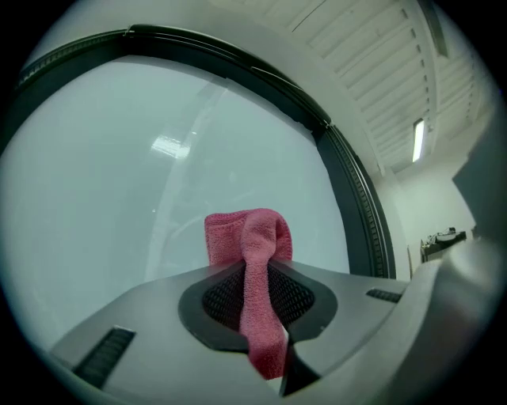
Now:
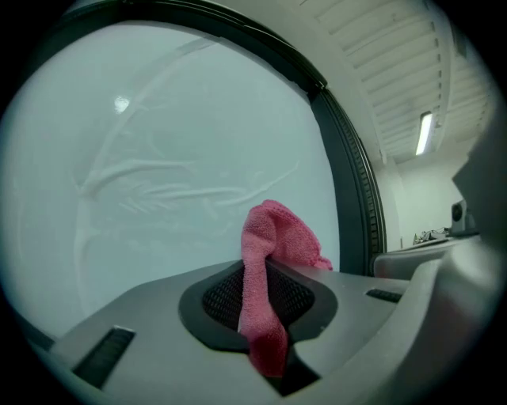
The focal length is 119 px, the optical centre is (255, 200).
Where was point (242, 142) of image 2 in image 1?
hidden
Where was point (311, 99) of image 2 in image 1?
[317, 139]
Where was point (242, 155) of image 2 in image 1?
hidden
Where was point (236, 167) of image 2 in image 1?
hidden
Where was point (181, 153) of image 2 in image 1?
hidden
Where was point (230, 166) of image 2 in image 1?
hidden
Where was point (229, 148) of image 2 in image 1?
hidden
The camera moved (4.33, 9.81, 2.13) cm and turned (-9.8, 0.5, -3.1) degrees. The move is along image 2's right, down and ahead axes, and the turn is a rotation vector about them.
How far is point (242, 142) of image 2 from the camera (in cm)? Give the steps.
Match in image 1: hidden, so can't triangulate
Depth by eye ≈ 14.1 cm
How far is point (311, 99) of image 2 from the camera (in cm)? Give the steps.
Match in image 1: (317, 139)
Lens distortion: too large to triangulate
Depth by eye ≈ 37.7 cm
